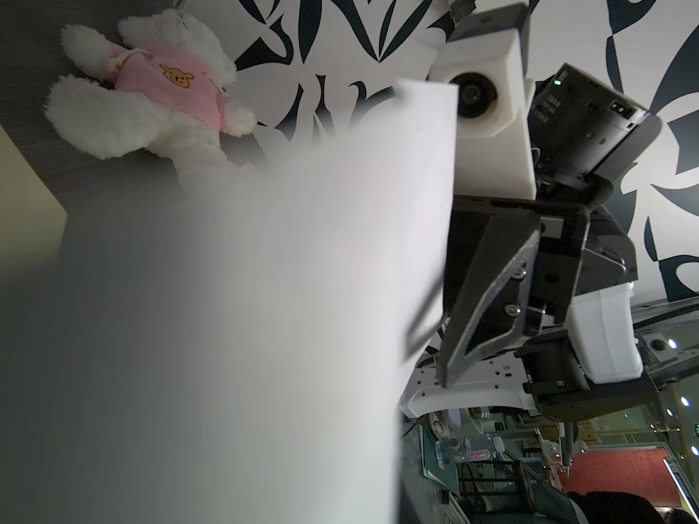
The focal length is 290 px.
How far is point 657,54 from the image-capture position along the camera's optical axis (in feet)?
1.474

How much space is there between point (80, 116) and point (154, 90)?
114 millimetres

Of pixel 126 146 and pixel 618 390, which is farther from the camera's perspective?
pixel 618 390

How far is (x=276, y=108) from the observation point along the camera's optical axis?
650mm

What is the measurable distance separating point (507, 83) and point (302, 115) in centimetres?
60.8

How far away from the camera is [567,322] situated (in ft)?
1.028

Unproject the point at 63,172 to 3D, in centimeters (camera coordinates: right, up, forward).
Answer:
(-31.3, 9.2, 32.0)

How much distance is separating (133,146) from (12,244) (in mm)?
134

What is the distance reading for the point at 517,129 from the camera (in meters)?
0.130

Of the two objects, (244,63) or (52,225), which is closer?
(52,225)

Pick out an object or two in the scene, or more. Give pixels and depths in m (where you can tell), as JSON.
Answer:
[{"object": "plush bunny", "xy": [153, 99], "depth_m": 0.354}, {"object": "paper", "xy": [335, 271]}]

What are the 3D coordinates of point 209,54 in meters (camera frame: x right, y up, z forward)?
(-0.211, 0.294, 0.435)

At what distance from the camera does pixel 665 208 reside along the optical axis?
54.8 centimetres

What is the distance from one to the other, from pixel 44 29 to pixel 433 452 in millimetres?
1106

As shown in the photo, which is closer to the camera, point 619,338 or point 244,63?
point 619,338

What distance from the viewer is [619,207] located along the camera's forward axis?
0.568 meters

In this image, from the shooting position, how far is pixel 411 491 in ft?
2.319

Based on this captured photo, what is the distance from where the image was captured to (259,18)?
1.877 ft
